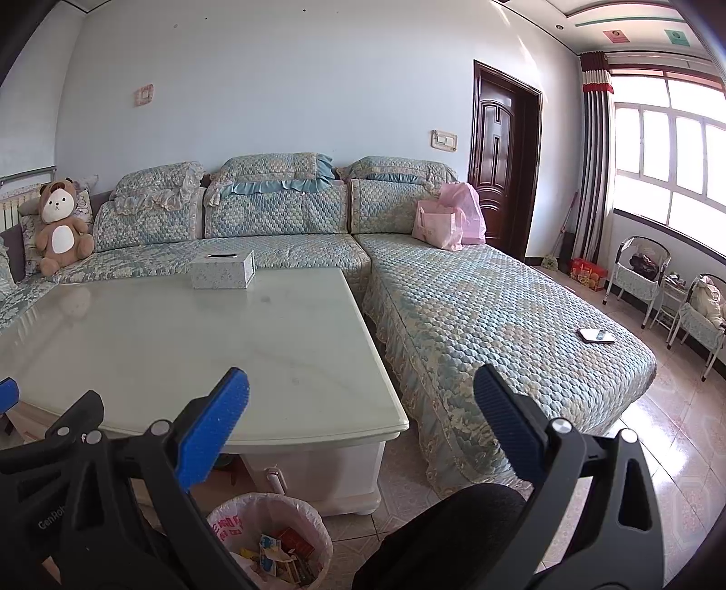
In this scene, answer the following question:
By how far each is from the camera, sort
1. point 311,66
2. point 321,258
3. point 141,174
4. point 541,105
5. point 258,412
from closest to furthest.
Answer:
point 258,412 < point 321,258 < point 141,174 < point 311,66 < point 541,105

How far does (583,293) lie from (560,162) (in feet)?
5.018

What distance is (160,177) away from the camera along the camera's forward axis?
1412mm

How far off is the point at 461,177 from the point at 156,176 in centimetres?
243.6

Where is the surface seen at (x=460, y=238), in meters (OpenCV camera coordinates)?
(0.567, -0.307, 1.548)

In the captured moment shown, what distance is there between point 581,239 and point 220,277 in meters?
3.550

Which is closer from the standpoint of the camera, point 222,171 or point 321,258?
point 321,258

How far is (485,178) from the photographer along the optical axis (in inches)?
98.45

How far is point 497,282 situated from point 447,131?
5.253 ft

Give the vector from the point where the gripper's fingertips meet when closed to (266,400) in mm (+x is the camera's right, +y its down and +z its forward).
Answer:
(-159, 140, 280)

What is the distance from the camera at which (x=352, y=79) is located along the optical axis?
1.667m

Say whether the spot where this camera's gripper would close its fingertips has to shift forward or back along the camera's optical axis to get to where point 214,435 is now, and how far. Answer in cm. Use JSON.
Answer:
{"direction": "back", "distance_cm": 4.7}

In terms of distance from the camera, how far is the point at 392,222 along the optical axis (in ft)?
5.682

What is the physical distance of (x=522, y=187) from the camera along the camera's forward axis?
256.0 centimetres

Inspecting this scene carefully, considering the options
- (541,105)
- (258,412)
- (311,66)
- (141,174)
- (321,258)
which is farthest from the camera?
(541,105)

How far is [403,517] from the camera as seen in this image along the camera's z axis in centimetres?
57.9

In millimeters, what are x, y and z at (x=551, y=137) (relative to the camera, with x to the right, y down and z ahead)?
(2100, -1720, 2233)

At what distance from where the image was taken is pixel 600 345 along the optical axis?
66.0 centimetres

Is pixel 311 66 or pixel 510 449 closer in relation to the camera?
pixel 510 449

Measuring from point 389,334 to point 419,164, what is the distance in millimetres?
1396

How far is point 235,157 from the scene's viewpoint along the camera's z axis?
1.605 metres

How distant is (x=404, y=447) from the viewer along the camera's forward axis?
81.4 cm

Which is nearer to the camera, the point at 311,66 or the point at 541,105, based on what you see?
the point at 311,66

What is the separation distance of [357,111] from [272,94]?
0.657 metres

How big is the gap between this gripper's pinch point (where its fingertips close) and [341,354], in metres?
0.419

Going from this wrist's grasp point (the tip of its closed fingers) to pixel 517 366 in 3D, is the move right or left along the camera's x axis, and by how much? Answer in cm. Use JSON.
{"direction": "right", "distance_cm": 37.4}

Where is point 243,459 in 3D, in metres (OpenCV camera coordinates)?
(-0.222, 0.310, 0.413)
